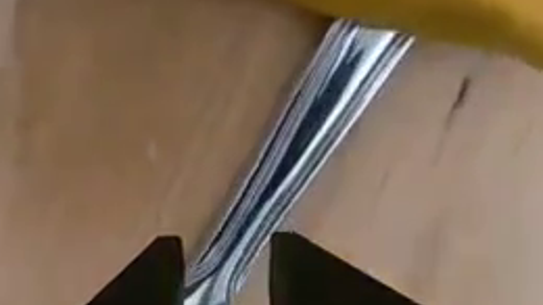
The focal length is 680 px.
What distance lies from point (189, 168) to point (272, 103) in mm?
22

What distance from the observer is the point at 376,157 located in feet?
0.49

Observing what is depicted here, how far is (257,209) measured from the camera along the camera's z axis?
142mm

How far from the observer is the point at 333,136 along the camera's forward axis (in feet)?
0.47

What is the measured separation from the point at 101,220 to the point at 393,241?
67 mm

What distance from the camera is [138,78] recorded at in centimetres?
13.4

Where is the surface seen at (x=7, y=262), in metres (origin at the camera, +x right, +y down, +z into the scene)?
(-0.056, 0.023, 0.136)

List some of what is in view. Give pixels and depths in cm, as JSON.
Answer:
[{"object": "silver handle", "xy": [295, 161], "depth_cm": 14.1}]

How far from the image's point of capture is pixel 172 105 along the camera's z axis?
137 mm

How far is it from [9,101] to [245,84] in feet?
0.16

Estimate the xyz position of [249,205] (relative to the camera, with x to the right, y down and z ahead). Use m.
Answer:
(-0.005, 0.011, 0.142)

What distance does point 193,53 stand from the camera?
0.444 feet

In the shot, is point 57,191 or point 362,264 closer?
point 57,191

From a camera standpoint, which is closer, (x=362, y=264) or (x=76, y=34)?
(x=76, y=34)

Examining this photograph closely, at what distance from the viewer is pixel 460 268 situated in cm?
16.8

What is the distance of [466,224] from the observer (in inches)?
6.51

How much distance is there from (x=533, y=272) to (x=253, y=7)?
93mm
